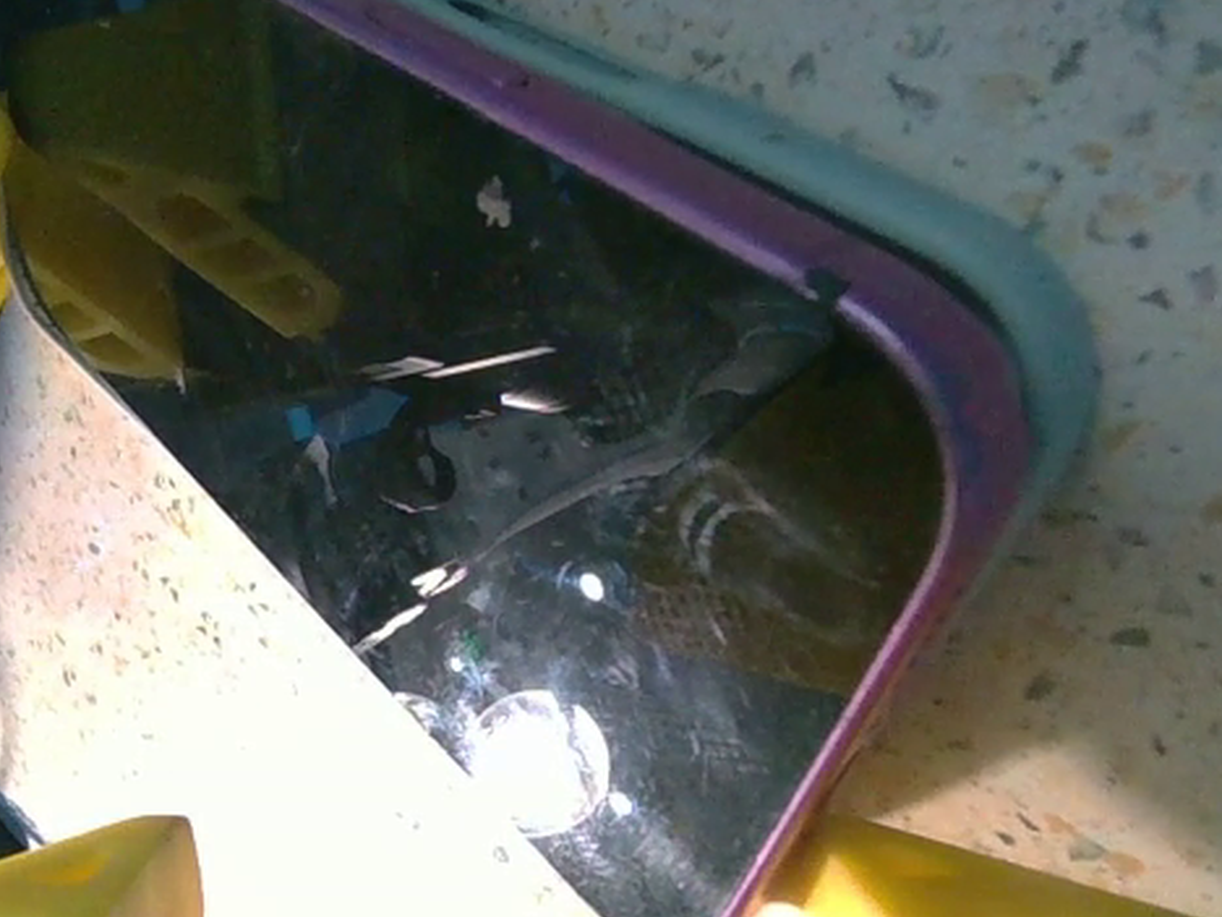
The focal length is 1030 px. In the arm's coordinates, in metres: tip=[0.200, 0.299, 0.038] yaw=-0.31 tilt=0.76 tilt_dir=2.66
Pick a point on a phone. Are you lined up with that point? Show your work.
Phone: pixel (617, 445)
Where the gripper would land if lowered straight down: (575, 801)
Error right in the image ≈ 0.004 m
Error up in the image ≈ 0.038 m
Image right, in the arm's axes = (cos(yaw), sin(yaw)) = (cos(-0.31), sin(-0.31)) = (0.952, -0.305)
Image up, in the arm's axes = (-sin(yaw), cos(yaw)) = (0.305, 0.952)
Move = error right × image right + error up × image up = 0.004 × (0.952, -0.305) + 0.038 × (0.305, 0.952) = (0.015, 0.035) m
Goal = tip + move = (0.200, 0.299) + (0.015, 0.035) = (0.215, 0.334) m
Length of the move = √(0.015² + 0.035²) = 0.038 m
Lined up (within 0.02 m)? 0.038 ≥ 0.02, so no
